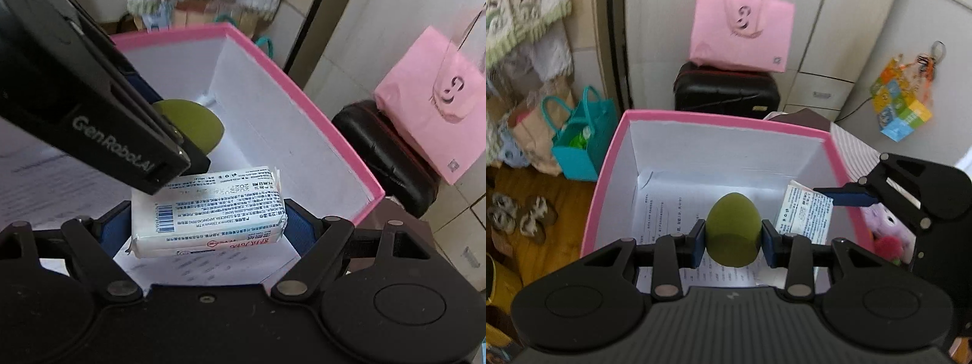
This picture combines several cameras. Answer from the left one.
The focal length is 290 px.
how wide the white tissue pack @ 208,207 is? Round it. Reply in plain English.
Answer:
My estimate is 0.04 meters.
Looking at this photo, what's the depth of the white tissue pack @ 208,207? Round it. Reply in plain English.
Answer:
It's about 0.13 meters away.
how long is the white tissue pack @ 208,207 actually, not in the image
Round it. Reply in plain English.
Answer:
Roughly 0.07 meters.
